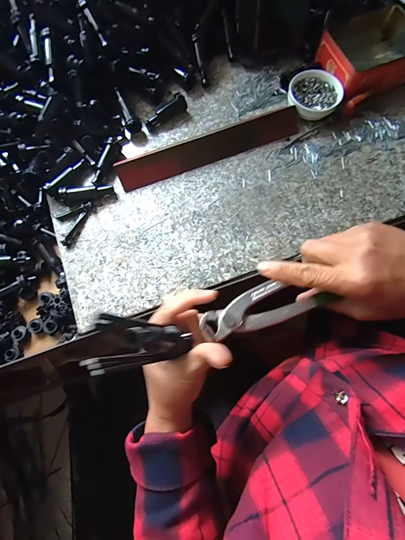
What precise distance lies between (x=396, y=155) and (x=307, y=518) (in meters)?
0.434

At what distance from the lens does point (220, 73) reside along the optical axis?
436 millimetres

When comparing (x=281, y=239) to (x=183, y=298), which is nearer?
(x=183, y=298)

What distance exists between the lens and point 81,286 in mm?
341

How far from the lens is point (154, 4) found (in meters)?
0.389

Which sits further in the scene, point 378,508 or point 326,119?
point 326,119

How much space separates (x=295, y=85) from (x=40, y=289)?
462 mm

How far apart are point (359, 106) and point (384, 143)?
65 mm

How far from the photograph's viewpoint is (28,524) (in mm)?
939

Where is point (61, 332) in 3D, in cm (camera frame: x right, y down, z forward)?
(-17.8, 7.9, 34.6)

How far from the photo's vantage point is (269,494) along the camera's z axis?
20.5 cm

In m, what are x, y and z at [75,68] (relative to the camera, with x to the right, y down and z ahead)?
(-0.168, -0.265, 0.361)

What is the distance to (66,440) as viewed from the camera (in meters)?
1.022

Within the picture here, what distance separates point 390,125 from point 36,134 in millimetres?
497

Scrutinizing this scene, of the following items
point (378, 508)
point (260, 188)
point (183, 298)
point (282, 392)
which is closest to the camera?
point (378, 508)

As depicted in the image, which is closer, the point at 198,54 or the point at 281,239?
the point at 281,239

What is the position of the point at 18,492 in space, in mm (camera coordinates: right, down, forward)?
(-659, 792, 980)

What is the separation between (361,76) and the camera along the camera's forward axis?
381 mm

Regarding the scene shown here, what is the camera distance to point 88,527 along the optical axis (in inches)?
37.58

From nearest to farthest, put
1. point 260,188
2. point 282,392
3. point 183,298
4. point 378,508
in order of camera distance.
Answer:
point 378,508
point 183,298
point 282,392
point 260,188

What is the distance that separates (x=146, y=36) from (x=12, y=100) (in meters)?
0.209

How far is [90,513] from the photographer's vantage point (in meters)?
0.963

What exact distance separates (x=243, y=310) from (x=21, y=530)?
1292mm
